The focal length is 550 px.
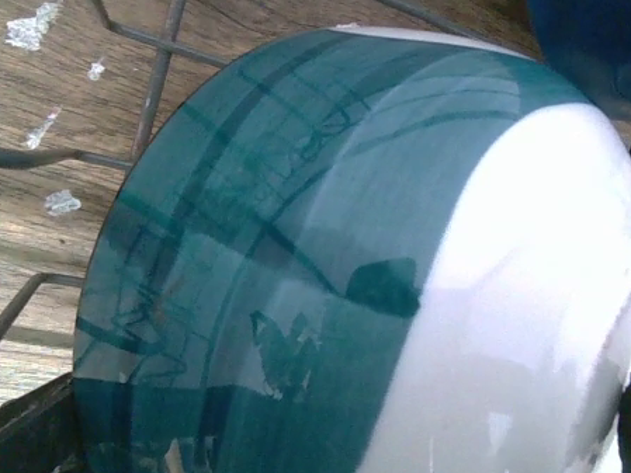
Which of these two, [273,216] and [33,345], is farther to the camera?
[33,345]

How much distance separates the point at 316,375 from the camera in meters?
0.064

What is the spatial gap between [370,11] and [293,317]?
0.410ft

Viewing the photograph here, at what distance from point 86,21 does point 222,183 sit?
96 millimetres

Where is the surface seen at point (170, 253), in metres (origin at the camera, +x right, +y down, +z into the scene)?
(-0.019, 0.002, 0.074)

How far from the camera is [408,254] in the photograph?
0.065 m

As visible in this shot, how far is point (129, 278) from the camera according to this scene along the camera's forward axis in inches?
3.03

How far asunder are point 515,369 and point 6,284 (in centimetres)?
13.6

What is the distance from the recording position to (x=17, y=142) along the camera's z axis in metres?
0.144

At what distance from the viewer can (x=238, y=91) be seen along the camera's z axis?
0.269 ft

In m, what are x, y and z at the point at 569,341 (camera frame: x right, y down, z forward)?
(0.033, 0.014, 0.070)

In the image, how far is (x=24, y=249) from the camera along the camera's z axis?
0.493ft

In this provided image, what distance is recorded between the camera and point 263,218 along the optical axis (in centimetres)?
6.9

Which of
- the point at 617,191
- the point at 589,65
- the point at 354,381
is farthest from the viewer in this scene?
the point at 589,65

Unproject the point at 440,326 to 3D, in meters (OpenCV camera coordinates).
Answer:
(0.015, 0.011, 0.064)

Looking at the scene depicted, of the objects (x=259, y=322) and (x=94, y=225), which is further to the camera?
(x=94, y=225)

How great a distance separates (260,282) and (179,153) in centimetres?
2.5

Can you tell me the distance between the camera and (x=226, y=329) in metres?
0.068

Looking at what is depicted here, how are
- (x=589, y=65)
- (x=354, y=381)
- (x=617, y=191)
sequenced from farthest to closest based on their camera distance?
(x=589, y=65), (x=617, y=191), (x=354, y=381)

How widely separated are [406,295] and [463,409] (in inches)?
0.60

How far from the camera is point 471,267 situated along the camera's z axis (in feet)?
0.218

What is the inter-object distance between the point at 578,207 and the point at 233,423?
56 mm

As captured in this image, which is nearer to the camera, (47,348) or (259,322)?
(259,322)
